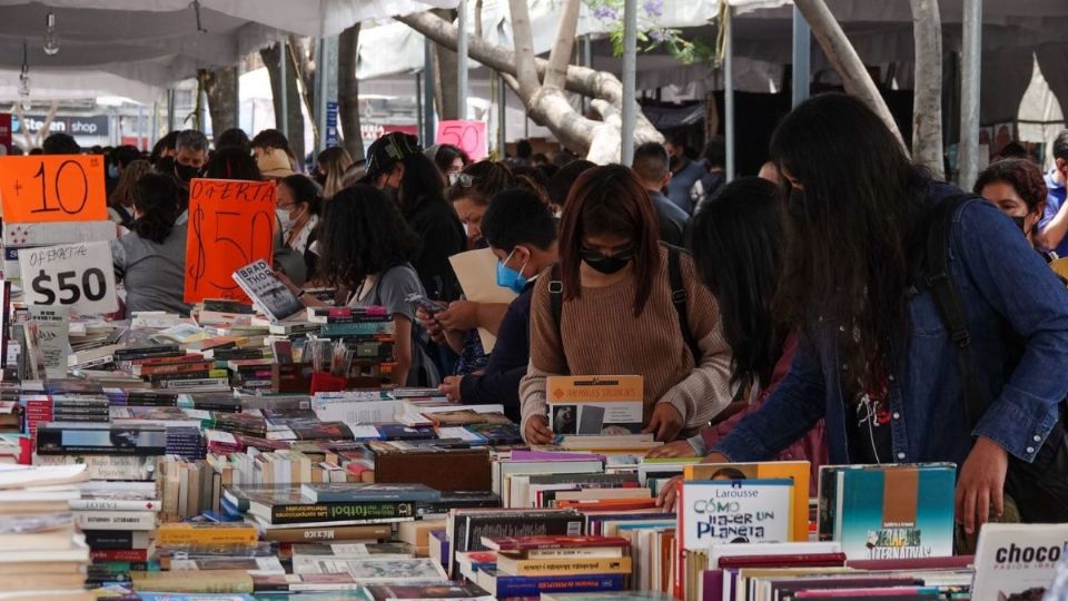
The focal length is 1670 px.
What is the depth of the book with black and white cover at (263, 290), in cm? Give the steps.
Opposite edges: (243, 266), (290, 316)
True span ≈ 28.7 cm
Span in the image = sqrt((290 - 243)^2 + (316 - 266)^2) = 69 px
Distance = focal length * true span / span in the image = 1670 * 28.7 / 69 = 694.6 cm
